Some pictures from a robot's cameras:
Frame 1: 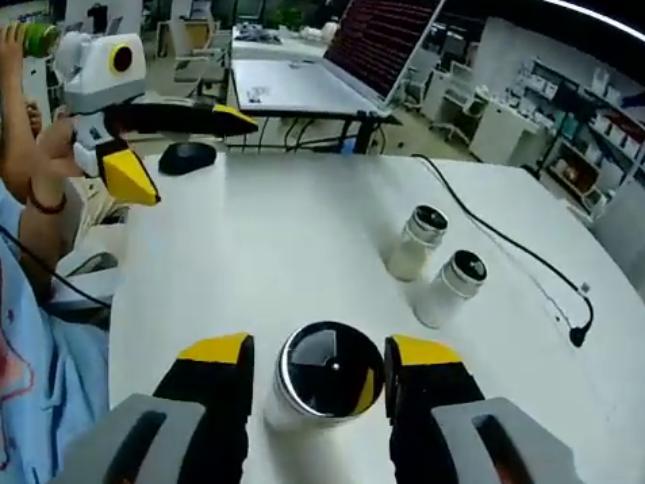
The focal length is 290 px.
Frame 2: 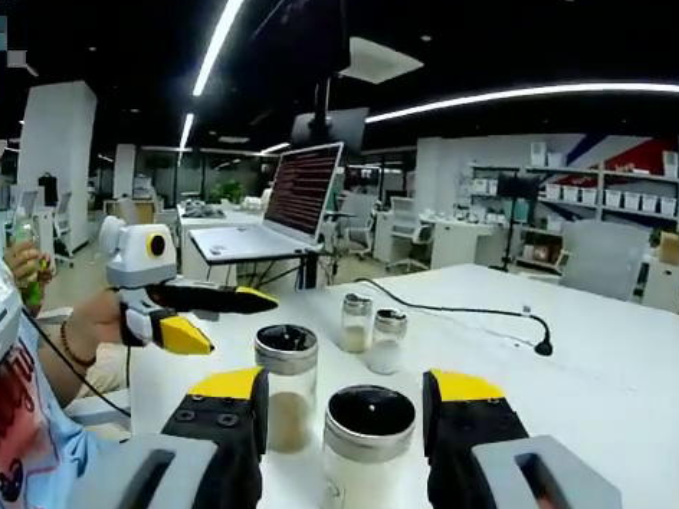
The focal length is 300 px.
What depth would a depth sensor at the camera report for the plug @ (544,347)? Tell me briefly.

Approximately 43.8 centimeters.

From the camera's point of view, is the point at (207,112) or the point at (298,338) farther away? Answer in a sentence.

That's the point at (207,112).

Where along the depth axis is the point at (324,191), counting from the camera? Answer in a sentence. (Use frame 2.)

The point at (324,191) sits about 69.1 centimeters away.

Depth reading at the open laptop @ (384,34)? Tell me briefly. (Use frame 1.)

Looks like 44.1 centimeters.

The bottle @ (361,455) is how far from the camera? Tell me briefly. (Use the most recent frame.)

About 14.3 centimeters from the camera.

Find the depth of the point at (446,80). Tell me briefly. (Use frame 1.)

308.1 centimeters, roughly.

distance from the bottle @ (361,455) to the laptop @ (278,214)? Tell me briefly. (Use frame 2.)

About 78.9 centimeters.

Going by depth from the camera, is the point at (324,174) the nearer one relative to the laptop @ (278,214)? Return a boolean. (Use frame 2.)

true

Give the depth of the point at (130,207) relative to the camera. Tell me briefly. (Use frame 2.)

221.6 centimeters, roughly.

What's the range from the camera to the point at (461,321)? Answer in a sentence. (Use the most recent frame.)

The point at (461,321) sits about 60.9 centimeters away.

